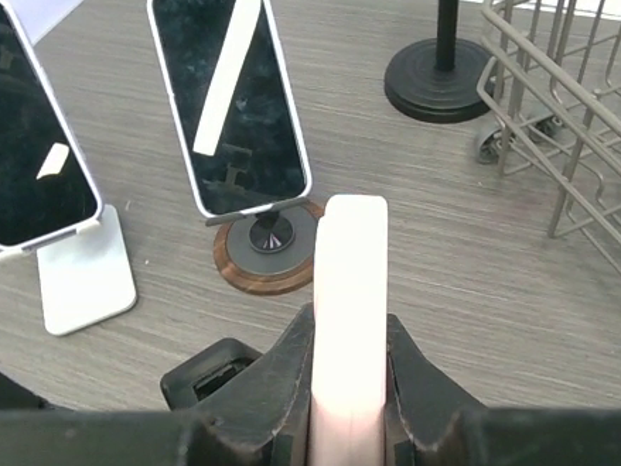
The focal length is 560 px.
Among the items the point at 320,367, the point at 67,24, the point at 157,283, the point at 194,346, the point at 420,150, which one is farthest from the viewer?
the point at 67,24

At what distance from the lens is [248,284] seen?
1.335 ft

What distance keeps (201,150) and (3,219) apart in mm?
138

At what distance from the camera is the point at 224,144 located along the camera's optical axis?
35.8cm

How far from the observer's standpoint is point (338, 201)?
11.3 centimetres

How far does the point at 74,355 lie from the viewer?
0.397 meters

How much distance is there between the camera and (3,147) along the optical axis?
0.370 m

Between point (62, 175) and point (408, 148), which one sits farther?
point (408, 148)

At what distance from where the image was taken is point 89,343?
401 mm

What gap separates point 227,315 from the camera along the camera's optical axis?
40.0cm

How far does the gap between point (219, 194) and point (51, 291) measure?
16.5cm

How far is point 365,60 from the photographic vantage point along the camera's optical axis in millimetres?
564

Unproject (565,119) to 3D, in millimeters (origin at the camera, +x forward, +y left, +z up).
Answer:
(290, -137, 62)

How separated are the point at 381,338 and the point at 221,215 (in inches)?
10.74

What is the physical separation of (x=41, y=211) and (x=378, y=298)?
33.7 centimetres

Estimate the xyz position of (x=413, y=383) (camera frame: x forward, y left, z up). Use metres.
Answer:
(0.091, -0.017, -0.025)

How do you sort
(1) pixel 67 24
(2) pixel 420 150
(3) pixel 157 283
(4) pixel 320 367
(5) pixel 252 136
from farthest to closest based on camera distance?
(1) pixel 67 24 → (2) pixel 420 150 → (3) pixel 157 283 → (5) pixel 252 136 → (4) pixel 320 367

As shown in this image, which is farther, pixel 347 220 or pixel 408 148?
pixel 408 148

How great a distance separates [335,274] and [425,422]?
36 millimetres

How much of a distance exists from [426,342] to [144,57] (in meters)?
0.441

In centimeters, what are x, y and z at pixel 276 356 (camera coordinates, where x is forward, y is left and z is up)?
(10.8, 0.6, -2.4)

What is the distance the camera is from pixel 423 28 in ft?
1.916

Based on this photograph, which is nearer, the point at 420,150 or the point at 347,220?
the point at 347,220
